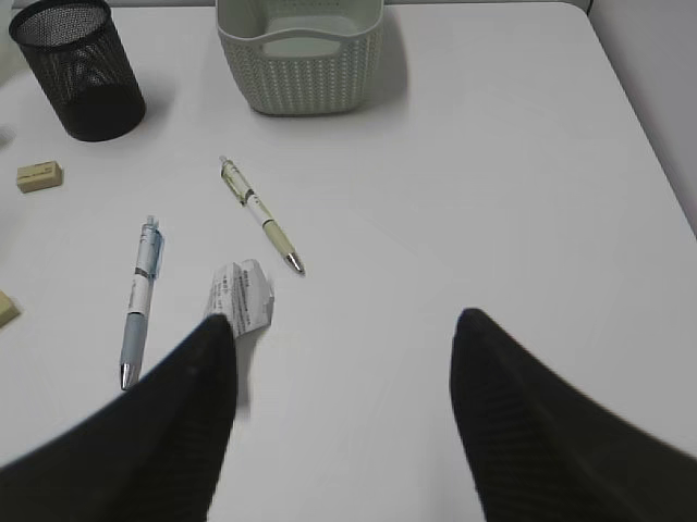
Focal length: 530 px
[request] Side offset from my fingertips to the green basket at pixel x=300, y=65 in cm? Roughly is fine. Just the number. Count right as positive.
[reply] -3
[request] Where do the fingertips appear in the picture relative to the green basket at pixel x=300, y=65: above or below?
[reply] below
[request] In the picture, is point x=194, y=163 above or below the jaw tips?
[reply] above
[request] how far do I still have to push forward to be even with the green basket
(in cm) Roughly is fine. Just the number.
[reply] 38
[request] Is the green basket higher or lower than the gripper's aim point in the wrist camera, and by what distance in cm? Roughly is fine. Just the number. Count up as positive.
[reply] 2
